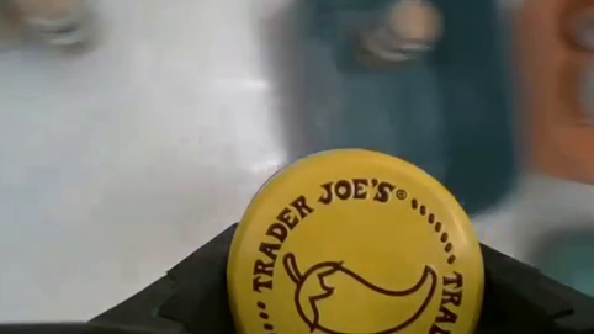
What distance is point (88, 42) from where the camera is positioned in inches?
10.78

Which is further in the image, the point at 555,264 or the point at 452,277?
the point at 555,264

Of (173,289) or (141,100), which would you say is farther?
(141,100)

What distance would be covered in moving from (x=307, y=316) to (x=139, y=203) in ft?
0.786

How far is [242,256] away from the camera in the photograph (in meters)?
0.073

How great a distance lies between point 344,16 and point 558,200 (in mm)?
282

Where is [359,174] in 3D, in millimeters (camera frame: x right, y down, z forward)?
(11, 1, 72)

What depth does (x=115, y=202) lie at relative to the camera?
277 mm

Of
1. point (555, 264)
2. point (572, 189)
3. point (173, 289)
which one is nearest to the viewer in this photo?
point (173, 289)

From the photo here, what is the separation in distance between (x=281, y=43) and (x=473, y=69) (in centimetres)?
15.0

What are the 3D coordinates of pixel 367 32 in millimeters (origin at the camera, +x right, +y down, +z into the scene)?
(55, -103, 306)

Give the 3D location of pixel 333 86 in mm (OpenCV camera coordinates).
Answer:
(29, -64, 321)

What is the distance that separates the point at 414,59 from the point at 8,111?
0.306 m

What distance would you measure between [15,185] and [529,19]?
0.422 metres

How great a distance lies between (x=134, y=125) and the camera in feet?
0.925

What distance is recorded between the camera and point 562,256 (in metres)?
0.357

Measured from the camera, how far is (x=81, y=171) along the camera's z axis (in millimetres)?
272

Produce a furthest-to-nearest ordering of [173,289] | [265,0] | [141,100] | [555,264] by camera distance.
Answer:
[555,264] > [265,0] > [141,100] > [173,289]

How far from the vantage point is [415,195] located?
71 mm

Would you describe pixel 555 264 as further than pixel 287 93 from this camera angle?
Yes

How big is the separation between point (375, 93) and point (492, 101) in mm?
89

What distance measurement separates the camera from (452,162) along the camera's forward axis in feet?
1.087

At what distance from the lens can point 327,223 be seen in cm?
7.1
